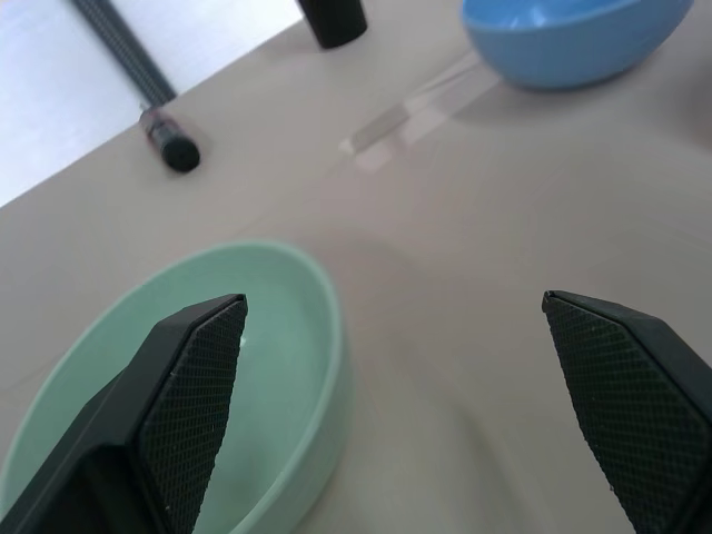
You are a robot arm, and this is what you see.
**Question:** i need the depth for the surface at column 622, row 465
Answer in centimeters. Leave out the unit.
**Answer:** 7.4

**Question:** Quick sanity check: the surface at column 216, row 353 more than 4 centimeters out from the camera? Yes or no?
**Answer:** yes

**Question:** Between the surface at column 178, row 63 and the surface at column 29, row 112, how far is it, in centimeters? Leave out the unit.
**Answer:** 26.1

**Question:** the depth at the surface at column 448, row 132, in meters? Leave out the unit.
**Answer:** 0.313

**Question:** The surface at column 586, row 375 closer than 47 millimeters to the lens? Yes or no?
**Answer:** no

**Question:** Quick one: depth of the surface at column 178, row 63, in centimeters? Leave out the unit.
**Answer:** 80.4

